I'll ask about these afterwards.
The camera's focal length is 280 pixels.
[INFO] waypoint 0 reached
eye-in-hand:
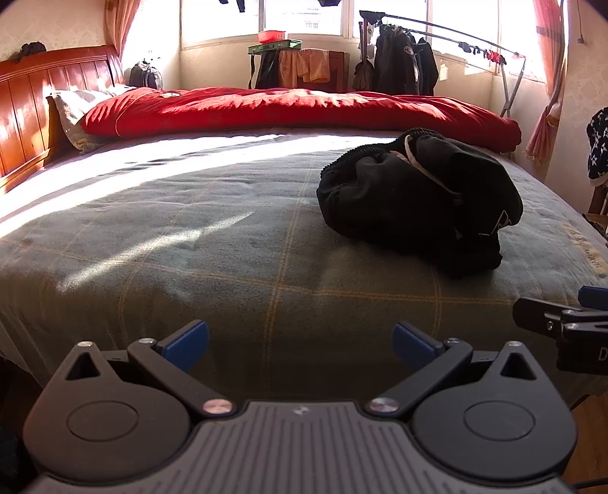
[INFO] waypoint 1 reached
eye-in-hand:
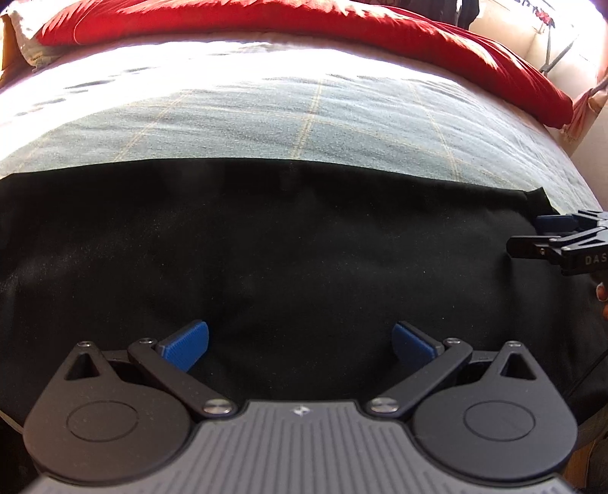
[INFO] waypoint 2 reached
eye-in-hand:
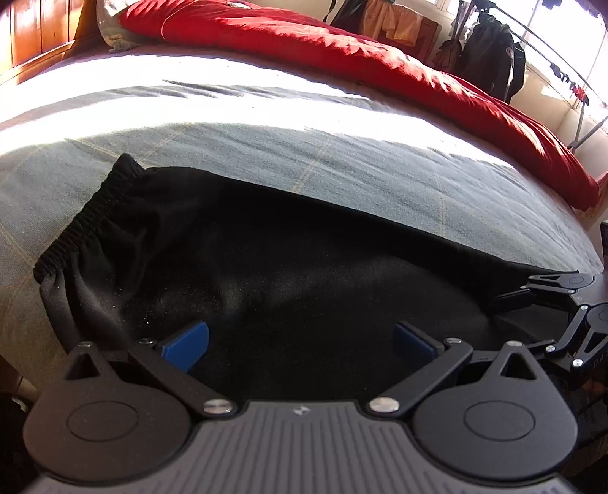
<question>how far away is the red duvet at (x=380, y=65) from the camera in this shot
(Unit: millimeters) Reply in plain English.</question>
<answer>About 575mm from the camera.</answer>
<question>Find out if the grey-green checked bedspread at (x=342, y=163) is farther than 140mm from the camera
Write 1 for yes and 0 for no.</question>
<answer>1</answer>
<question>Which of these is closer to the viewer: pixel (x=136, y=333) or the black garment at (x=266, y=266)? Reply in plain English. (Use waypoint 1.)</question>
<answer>pixel (x=136, y=333)</answer>
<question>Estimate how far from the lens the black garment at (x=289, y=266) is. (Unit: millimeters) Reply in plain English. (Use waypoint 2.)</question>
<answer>Roughly 197mm.</answer>
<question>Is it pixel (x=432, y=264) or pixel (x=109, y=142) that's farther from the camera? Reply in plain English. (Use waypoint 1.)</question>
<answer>That's pixel (x=109, y=142).</answer>
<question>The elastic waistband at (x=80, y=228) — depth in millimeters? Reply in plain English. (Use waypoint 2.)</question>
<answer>Estimated at 143mm.</answer>
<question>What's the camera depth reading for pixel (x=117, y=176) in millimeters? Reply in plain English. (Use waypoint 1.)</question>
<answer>171mm or so.</answer>
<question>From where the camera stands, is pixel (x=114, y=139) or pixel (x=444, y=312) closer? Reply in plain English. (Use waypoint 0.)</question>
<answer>The closer one is pixel (x=444, y=312).</answer>
